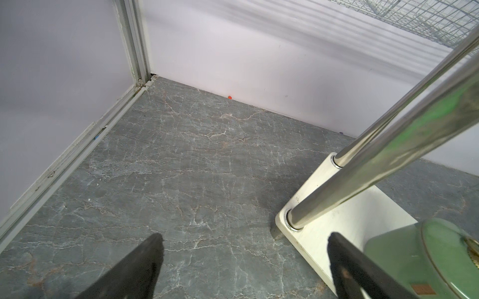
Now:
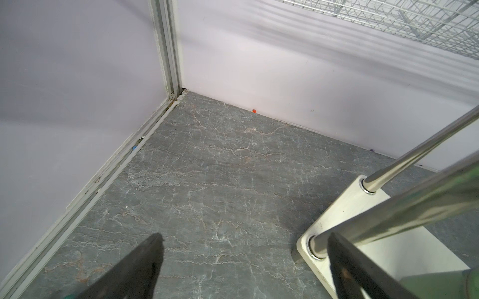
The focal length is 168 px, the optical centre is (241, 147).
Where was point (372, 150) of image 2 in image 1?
[341, 133]
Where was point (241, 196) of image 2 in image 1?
[218, 181]
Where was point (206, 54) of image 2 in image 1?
[176, 35]
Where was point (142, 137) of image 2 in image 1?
[105, 126]
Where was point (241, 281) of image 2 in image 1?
[221, 263]
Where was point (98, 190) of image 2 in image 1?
[52, 185]
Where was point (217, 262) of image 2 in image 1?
[196, 247]
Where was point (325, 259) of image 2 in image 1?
[303, 229]
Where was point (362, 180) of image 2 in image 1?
[333, 157]
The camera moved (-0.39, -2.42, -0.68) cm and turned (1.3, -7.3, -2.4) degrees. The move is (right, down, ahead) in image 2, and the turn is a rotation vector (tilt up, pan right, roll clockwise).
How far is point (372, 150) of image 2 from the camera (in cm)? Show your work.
In image 1: (341, 133)
Lens distortion: small
Corrected for the turn = (341, 133) rotated by (-1.3, 7.3, 2.4) degrees = (373, 141)
Parallax in y = 141 - 150 = -9 px, too small to triangulate
Depth ≈ 47.3 cm
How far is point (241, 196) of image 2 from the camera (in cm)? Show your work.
In image 1: (218, 181)
Lens distortion: small
Corrected for the turn = (218, 181) rotated by (-1.3, 7.3, 2.4) degrees = (238, 184)
Parallax in y = 184 - 196 = -12 px
Pixels from centre = 184 - 147 = 37 px
Depth = (focal length × move down - pixels from centre × move ahead) / parallax = (168 × (-2.42) - 37 × (-0.68)) / (-12) = (-406.56 - (-25.16)) / (-12) = -381.4 / (-12) = 31.8 cm
